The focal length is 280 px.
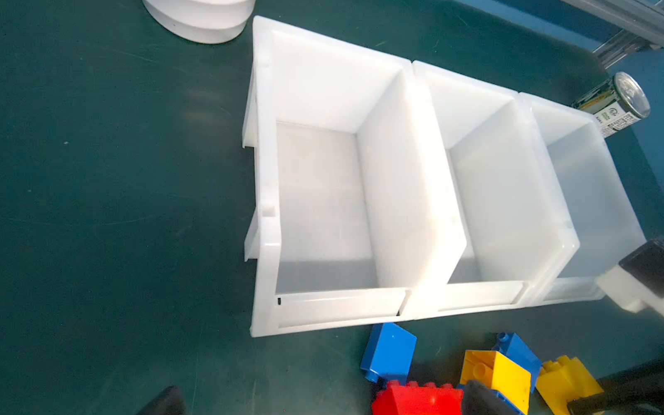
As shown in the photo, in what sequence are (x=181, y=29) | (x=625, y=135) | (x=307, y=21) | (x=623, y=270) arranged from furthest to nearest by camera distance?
(x=625, y=135)
(x=307, y=21)
(x=181, y=29)
(x=623, y=270)

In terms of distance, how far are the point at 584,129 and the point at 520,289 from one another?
0.191 meters

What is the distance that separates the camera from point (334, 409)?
188 millimetres

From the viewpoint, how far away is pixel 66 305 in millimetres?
151

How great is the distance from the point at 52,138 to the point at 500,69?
522mm

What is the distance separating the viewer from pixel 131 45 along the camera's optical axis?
225 mm

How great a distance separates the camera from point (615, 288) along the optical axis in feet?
0.683

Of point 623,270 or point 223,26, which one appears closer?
point 623,270

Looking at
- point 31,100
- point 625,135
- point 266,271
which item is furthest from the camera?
point 625,135

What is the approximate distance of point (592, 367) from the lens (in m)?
0.303

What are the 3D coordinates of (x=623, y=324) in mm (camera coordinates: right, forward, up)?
(359, 350, -136)

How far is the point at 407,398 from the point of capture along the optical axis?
7.16 inches

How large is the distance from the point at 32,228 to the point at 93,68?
0.384ft

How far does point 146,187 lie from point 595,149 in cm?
41.8

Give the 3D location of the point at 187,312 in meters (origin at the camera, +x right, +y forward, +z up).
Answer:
(-0.095, 0.174, -0.064)

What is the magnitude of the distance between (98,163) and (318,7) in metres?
0.269

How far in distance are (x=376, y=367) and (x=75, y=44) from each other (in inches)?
12.32

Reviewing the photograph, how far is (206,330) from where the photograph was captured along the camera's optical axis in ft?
0.572

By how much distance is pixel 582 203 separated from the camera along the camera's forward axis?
0.311 meters

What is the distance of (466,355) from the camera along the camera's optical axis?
0.244m

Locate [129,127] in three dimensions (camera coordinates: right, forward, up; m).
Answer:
(-0.148, 0.202, 0.054)

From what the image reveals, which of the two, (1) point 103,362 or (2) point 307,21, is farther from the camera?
(2) point 307,21

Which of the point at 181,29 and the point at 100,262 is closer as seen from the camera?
the point at 100,262
